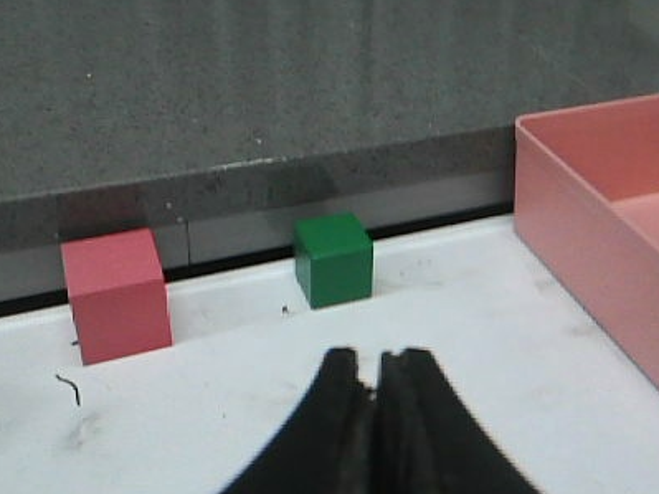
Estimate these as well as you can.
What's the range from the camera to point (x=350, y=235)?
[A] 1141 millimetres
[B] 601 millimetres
[B]
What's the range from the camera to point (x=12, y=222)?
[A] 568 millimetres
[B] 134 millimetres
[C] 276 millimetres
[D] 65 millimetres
[A]
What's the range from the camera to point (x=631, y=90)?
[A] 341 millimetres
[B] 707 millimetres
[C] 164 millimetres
[B]
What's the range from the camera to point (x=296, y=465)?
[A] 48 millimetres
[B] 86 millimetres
[B]
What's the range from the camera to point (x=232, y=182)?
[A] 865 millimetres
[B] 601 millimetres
[B]
